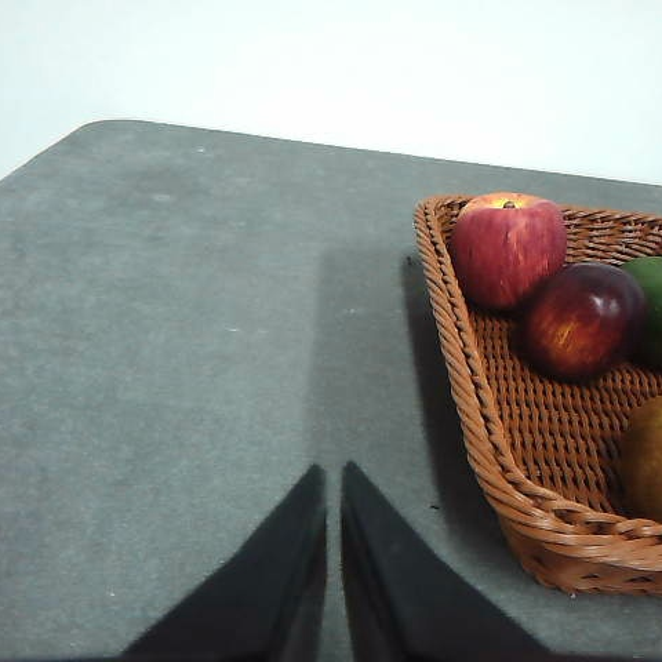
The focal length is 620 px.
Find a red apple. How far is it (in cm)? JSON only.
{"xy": [509, 235], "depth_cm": 36.2}
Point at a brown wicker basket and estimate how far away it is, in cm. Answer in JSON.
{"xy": [539, 435], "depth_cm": 30.7}
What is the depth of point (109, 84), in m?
0.67
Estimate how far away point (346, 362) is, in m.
0.35
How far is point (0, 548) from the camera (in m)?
0.23
